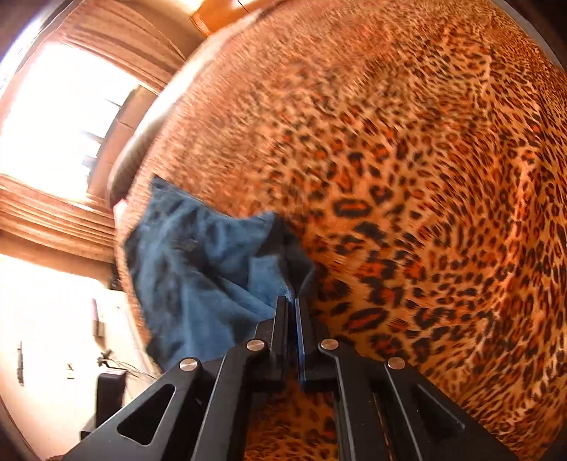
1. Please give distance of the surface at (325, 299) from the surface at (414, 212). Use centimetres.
9.8
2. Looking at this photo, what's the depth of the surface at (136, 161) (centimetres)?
64.5
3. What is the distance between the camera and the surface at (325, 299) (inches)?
6.6
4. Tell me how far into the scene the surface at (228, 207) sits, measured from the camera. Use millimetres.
256
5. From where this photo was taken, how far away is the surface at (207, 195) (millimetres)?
287
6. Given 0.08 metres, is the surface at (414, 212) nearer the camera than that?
Nope
